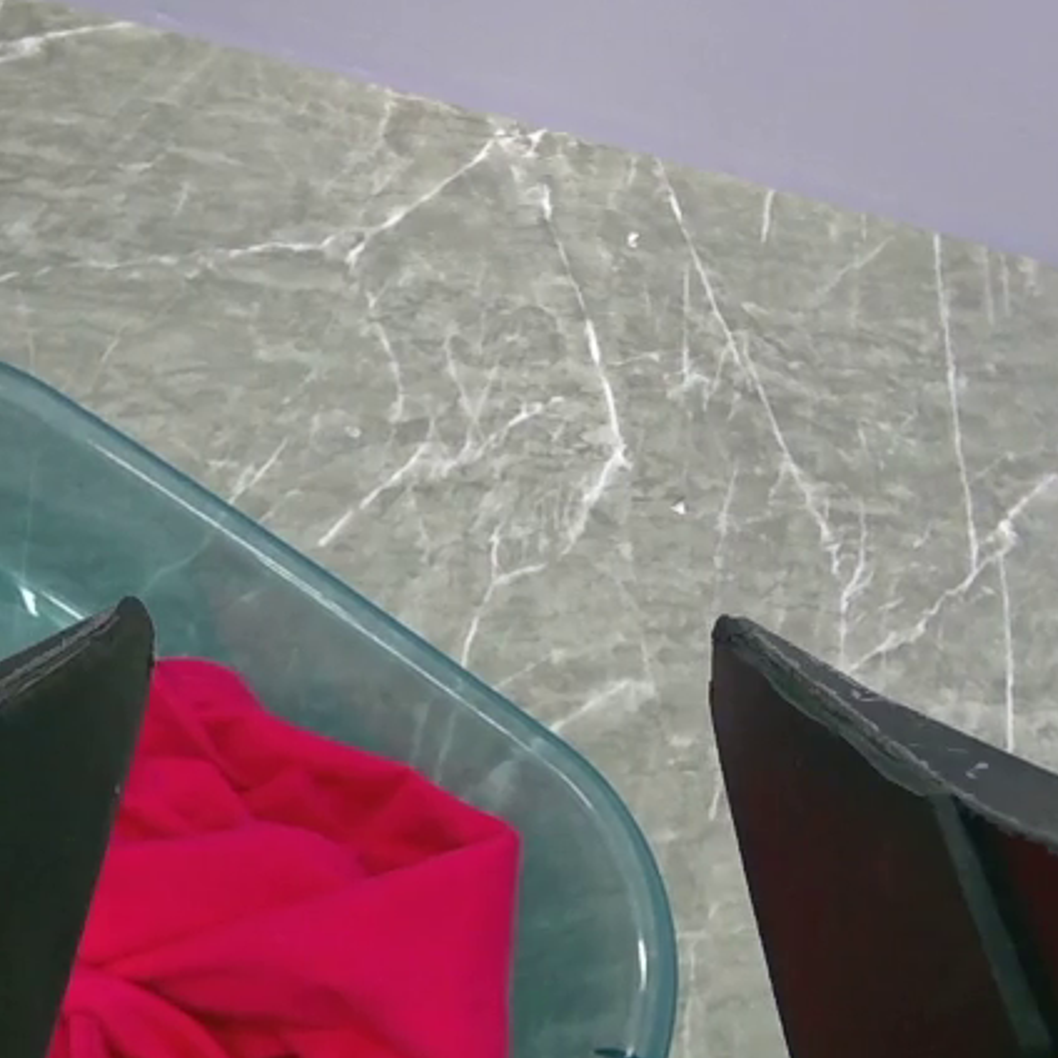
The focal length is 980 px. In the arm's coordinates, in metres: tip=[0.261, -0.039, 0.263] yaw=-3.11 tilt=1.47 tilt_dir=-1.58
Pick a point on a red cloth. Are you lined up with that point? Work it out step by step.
Red cloth: at (300, 936)
Where the gripper would land if it went straight down: (253, 887)
Offset right in the picture ≈ 0.015 m
Offset up in the picture ≈ -0.014 m
Picture right, in the arm's axes = (cos(yaw), sin(yaw)) = (cos(-3.11), sin(-3.11)) = (-1.000, -0.032)
Picture up, in the arm's axes = (-sin(yaw), cos(yaw)) = (0.032, -1.000)
Move = offset right × picture right + offset up × picture up = 0.015 × (-1.000, -0.032) + (-0.014) × (0.032, -1.000) = (-0.015, 0.014) m
New position = tip + move = (0.261, -0.039) + (-0.015, 0.014) = (0.246, -0.025) m
Length of the move = √((-0.015)² + 0.014²) = 0.021 m
Lined up (within 0.02 m)? 0.021 ≥ 0.02, so no
